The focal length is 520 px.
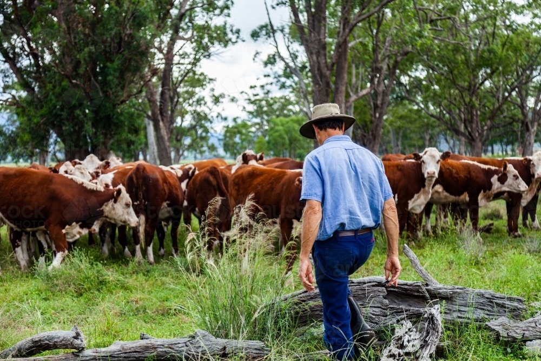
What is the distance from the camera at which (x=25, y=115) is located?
67.1 ft

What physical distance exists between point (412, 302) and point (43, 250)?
8549mm

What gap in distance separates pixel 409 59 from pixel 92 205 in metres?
21.7

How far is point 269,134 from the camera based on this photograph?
2554 inches

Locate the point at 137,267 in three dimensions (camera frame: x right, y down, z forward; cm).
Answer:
(-244, 159, 947)

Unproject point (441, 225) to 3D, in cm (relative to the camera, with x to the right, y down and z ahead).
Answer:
(391, 104, 1180)

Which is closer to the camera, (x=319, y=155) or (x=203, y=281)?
(x=319, y=155)

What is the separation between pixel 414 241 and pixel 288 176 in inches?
135

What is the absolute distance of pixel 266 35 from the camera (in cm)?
2073

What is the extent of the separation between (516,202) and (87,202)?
918 centimetres

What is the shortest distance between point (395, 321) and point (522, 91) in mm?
28036

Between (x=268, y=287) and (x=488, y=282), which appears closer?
(x=268, y=287)

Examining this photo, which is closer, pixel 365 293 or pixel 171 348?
pixel 171 348

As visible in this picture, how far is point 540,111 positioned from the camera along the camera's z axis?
87.5 feet

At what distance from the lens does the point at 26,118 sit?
20.4 meters

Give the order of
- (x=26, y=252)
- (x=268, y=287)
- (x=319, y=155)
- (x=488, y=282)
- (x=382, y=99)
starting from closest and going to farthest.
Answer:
(x=319, y=155) < (x=268, y=287) < (x=488, y=282) < (x=26, y=252) < (x=382, y=99)

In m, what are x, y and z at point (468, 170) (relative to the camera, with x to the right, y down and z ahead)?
(4.45, -0.23, 11.63)

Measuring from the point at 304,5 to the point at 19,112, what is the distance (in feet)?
40.6

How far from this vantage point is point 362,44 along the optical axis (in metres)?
25.7

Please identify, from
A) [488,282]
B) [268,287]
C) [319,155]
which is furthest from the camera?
[488,282]

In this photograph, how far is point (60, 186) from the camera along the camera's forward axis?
9531 mm

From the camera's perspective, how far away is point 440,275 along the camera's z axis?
7262mm

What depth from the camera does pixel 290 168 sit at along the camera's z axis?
42.8ft
